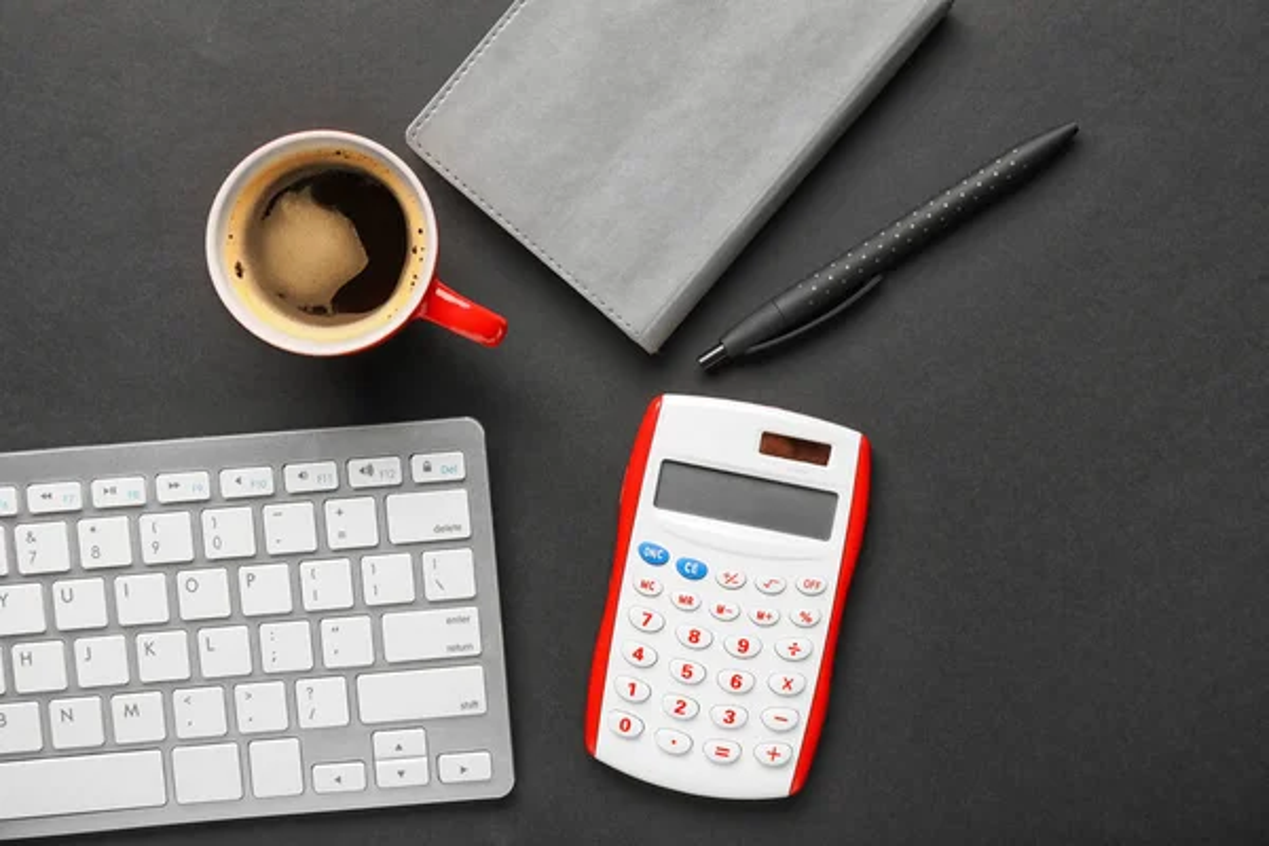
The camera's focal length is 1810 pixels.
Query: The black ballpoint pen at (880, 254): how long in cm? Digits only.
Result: 13.7
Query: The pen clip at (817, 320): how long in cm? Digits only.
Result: 4.9
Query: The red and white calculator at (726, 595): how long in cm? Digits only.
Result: 12.0
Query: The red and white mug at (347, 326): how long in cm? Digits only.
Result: 9.2
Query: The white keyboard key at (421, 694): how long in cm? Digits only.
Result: 3.9
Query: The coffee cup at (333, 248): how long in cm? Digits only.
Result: 9.3
